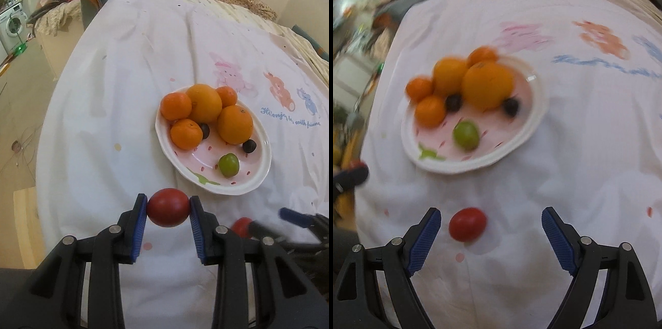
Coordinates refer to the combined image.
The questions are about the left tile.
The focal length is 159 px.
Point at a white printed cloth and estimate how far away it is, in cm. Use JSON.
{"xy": [105, 102], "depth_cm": 19.8}
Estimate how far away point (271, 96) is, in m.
0.314
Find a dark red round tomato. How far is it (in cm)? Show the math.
Position in the image: (168, 207)
Edges: (146, 207), (190, 207)
Apparent size = 190 - 146 = 44 px
Real size ~ 3.0 cm
Depth = focal length * real size / apparent size = 159 * 3.0 / 44 = 10.8 cm
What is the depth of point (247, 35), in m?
0.457
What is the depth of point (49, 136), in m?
0.205
